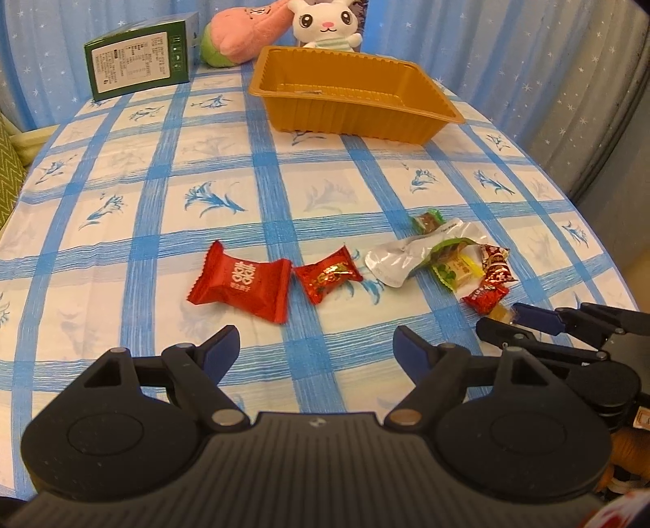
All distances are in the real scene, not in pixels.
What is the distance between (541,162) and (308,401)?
1350 millimetres

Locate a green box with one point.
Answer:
(138, 61)

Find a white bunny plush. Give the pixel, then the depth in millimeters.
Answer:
[325, 20], 423 millimeters

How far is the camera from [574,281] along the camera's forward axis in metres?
0.260

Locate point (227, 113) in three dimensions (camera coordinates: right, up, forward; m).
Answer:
(-0.125, 0.202, 0.380)

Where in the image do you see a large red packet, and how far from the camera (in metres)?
(243, 279), 0.194 metres

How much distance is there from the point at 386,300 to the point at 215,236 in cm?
14.9

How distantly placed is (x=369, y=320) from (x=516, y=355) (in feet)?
0.454

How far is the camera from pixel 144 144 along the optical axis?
1.060 feet

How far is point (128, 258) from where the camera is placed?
0.222 m

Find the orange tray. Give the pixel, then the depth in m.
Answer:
(406, 114), 0.327 m

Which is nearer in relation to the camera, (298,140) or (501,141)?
(298,140)

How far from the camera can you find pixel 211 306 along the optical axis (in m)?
0.207

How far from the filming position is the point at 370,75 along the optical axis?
0.448m

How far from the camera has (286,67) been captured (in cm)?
42.9

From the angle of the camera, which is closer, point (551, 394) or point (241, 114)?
point (551, 394)

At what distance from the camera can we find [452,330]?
0.215 metres

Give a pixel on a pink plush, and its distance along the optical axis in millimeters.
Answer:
[243, 28], 448 millimeters

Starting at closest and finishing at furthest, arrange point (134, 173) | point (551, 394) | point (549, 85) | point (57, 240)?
point (551, 394), point (57, 240), point (134, 173), point (549, 85)

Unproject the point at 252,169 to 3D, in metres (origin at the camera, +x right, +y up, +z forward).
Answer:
(-0.069, 0.093, 0.308)

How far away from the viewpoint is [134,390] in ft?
0.207

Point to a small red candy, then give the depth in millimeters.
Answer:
[326,274], 217 millimeters

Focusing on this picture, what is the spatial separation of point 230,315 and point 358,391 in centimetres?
10.2
